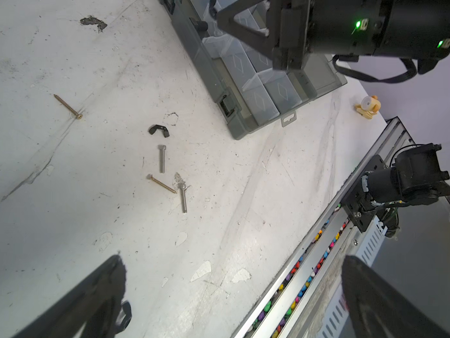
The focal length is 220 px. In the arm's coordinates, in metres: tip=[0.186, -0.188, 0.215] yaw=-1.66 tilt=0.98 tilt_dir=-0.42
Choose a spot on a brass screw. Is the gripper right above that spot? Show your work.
Brass screw: at (79, 115)
Going straight down, the gripper lands at: (158, 260)
Gap right in the image ≈ -0.116 m
Gap up in the image ≈ 0.150 m
Image right, in the arm's axes = (cos(yaw), sin(yaw)) = (cos(-1.66), sin(-1.66)) = (-0.089, -0.996)
Image up, in the arm's axes = (-sin(yaw), cos(yaw)) = (0.996, -0.089)
Move = gap right × image right + gap up × image up = -0.116 × (-0.089, -0.996) + 0.150 × (0.996, -0.089) = (0.160, 0.102) m
New position = tip + move = (0.186, -0.188) + (0.160, 0.102) = (0.346, -0.086) m
Length of the move = √(0.160² + 0.102²) = 0.190 m
Lined up (within 0.02 m)? 0.190 ≥ 0.02, so no
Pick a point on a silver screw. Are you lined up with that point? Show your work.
Silver screw: at (163, 146)
Going straight down, the gripper lands at: (158, 260)
Gap right in the image ≈ -0.014 m (as if seen from straight overhead; perspective puts the point's pixel right of the landing spot)
Gap up in the image ≈ 0.132 m
Image right, in the arm's axes = (cos(yaw), sin(yaw)) = (cos(-1.66), sin(-1.66)) = (-0.089, -0.996)
Image up, in the arm's axes = (-sin(yaw), cos(yaw)) = (0.996, -0.089)
Move = gap right × image right + gap up × image up = -0.014 × (-0.089, -0.996) + 0.132 × (0.996, -0.089) = (0.133, 0.002) m
New position = tip + move = (0.186, -0.188) + (0.133, 0.002) = (0.319, -0.186) m
Length of the move = √(0.133² + 0.002²) = 0.133 m
Lined up (within 0.02 m)? 0.133 ≥ 0.02, so no
